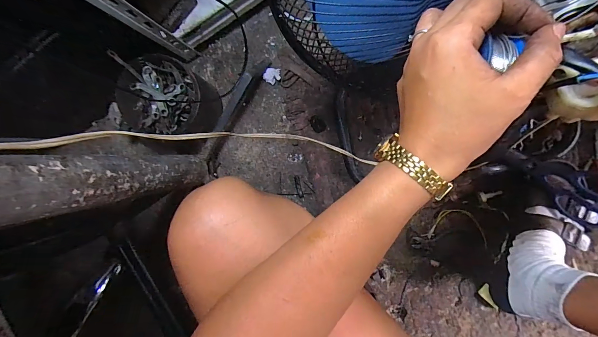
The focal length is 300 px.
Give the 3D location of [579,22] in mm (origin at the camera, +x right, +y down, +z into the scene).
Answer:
(187, -97, 200)

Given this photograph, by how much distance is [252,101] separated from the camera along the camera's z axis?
0.61 m

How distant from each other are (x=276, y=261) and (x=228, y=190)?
0.08 metres

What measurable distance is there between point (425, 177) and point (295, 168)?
42.4 centimetres

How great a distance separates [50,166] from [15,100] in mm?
272

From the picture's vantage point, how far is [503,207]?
54.3 cm

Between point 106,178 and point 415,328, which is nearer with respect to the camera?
point 106,178

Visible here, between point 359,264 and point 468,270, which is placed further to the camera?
point 468,270

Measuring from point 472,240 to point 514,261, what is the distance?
98 millimetres

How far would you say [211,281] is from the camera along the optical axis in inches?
10.13

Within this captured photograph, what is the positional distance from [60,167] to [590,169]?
2.513 ft

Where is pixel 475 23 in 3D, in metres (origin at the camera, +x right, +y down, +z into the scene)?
(0.104, -0.085, 0.177)

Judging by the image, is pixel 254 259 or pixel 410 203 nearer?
pixel 410 203

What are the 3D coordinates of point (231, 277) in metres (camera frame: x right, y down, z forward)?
(-0.058, 0.093, 0.257)

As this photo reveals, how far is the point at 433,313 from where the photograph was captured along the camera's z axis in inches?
22.82

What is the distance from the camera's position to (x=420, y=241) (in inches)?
22.66

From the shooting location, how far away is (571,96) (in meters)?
0.20

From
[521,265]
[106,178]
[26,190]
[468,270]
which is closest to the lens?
[26,190]

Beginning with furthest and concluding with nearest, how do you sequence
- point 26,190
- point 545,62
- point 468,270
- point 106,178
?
1. point 468,270
2. point 106,178
3. point 26,190
4. point 545,62

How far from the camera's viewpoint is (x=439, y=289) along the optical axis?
57.8 centimetres

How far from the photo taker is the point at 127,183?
364 millimetres

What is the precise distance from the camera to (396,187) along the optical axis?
7.89 inches

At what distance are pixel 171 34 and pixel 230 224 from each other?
0.42 m
